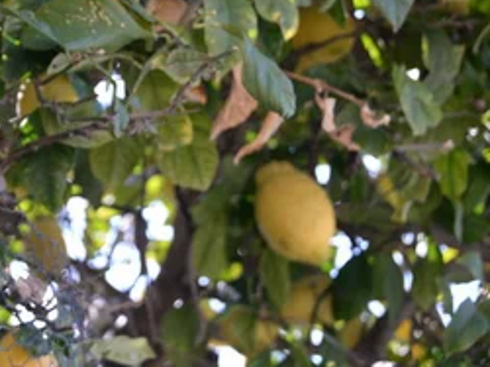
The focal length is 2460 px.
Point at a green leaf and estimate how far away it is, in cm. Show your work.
Location: (87, 22)
Edges: (22, 14), (149, 32)
Apparent size = sqrt((149 - 22)^2 + (32 - 14)^2) = 128 px
Real size ≈ 8.6 cm
Depth = focal length * real size / apparent size = 2460 * 8.6 / 128 = 165.3 cm
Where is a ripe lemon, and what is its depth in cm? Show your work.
Location: (294, 214)
Edges: (269, 163), (318, 263)
Apparent size = sqrt((318 - 269)^2 + (263 - 163)^2) = 111 px
Real size ≈ 8.7 cm
Depth = focal length * real size / apparent size = 2460 * 8.7 / 111 = 192.8 cm
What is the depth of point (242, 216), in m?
2.01
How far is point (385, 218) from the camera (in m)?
2.02
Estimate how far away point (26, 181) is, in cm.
175.0
